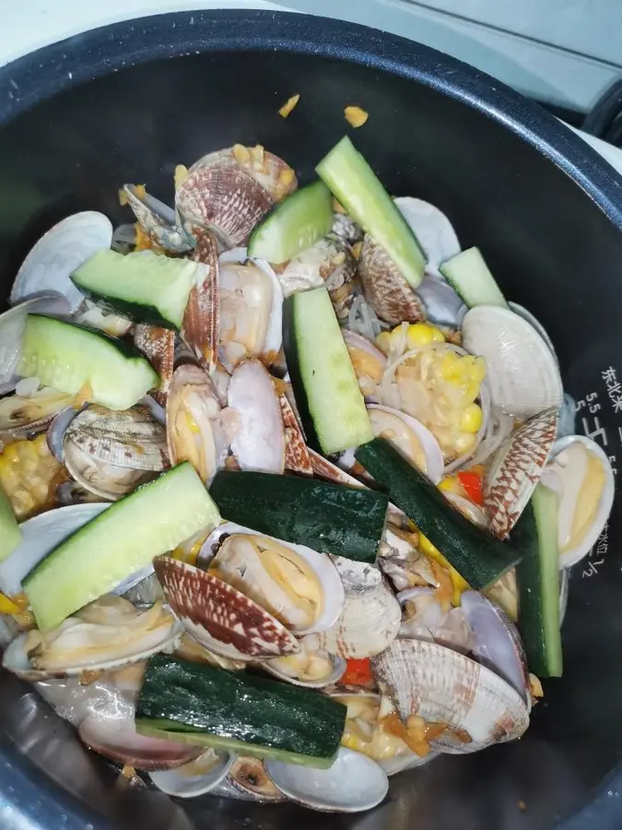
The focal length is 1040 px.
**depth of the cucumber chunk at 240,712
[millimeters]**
~287 mm

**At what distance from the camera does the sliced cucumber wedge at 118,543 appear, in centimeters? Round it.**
~29 cm

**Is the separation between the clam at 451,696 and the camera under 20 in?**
yes

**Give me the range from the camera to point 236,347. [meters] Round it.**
~0.31 m

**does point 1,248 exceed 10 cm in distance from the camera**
yes

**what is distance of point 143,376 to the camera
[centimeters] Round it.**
~29 cm

